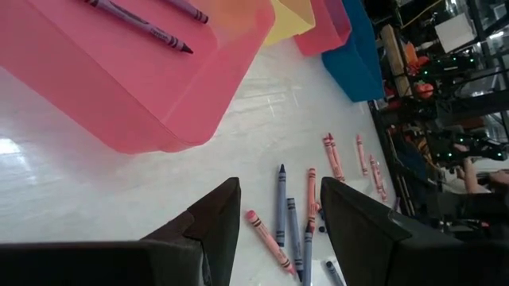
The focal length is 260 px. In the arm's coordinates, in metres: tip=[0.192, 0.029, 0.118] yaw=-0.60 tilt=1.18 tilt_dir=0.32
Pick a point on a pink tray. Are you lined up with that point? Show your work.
Pink tray: at (145, 94)
Where the gripper would land if lowered vertically: (133, 219)
Gap right in the image ≈ -0.015 m (measured in the arm's xy plane; from this camera angle, the point appears right of the landing spot)
Gap up in the image ≈ 0.088 m
Image right, in the arm's axes = (cos(yaw), sin(yaw)) = (cos(-0.60), sin(-0.60)) = (0.825, -0.565)
Image up, in the arm's axes = (-sin(yaw), cos(yaw)) = (0.565, 0.825)
Move = gap right · image right + gap up · image up = -0.015 · (0.825, -0.565) + 0.088 · (0.565, 0.825) = (0.037, 0.081) m
Target = tip + move = (0.192, 0.029) + (0.037, 0.081) = (0.229, 0.110) m
Distance to move = √(0.037² + 0.081²) = 0.089 m
Lined up (within 0.02 m)? 0.089 ≥ 0.02, so no
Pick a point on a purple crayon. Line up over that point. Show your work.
Purple crayon: at (128, 17)
Where the gripper would land if lowered vertically: (133, 219)
Gap right in the image ≈ -0.046 m
Gap up in the image ≈ 0.135 m
Image right, in the arm's axes = (cos(yaw), sin(yaw)) = (cos(-0.60), sin(-0.60)) = (0.825, -0.565)
Image up, in the arm's axes = (-sin(yaw), cos(yaw)) = (0.565, 0.825)
Move = gap right · image right + gap up · image up = -0.046 · (0.825, -0.565) + 0.135 · (0.565, 0.825) = (0.038, 0.137) m
Target = tip + move = (0.192, 0.029) + (0.038, 0.137) = (0.230, 0.166) m
Distance to move = √(0.038² + 0.137²) = 0.142 m
Lined up before moving (within 0.02 m)? 0.142 ≥ 0.02, so no
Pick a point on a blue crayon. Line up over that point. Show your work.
Blue crayon: at (292, 211)
Where the gripper would land if lowered vertically: (133, 219)
Gap right in the image ≈ 0.177 m
Gap up in the image ≈ 0.036 m
Image right, in the arm's axes = (cos(yaw), sin(yaw)) = (cos(-0.60), sin(-0.60)) = (0.825, -0.565)
Image up, in the arm's axes = (-sin(yaw), cos(yaw)) = (0.565, 0.825)
Move = gap right · image right + gap up · image up = 0.177 · (0.825, -0.565) + 0.036 · (0.565, 0.825) = (0.166, -0.070) m
Target = tip + move = (0.192, 0.029) + (0.166, -0.070) = (0.358, -0.041) m
Distance to move = √(0.166² + (-0.070)²) = 0.180 m
Lined up before moving (within 0.02 m)? 0.180 ≥ 0.02, so no
